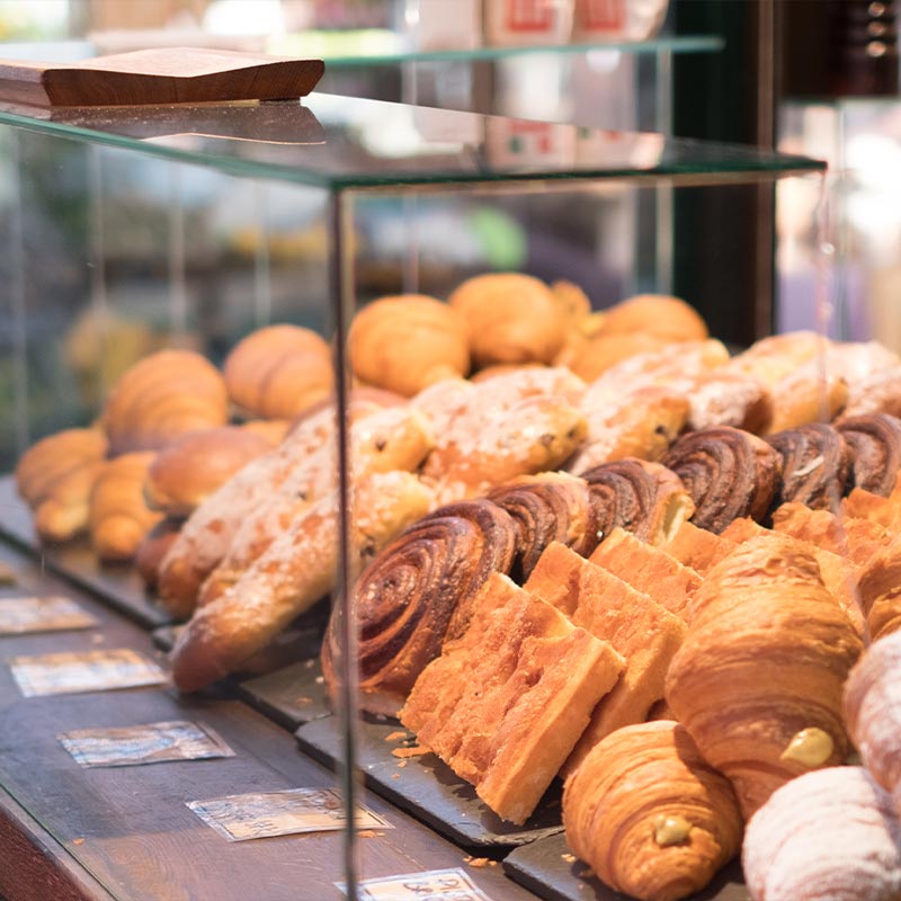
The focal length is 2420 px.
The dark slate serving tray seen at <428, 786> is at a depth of 3.9 feet.
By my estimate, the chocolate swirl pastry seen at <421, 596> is 4.1 feet from the camera.
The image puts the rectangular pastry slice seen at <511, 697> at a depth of 3.9 feet.
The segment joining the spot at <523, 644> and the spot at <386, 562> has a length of 0.4 feet.
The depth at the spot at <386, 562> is 4.2 feet.
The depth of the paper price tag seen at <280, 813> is 3.6 feet.
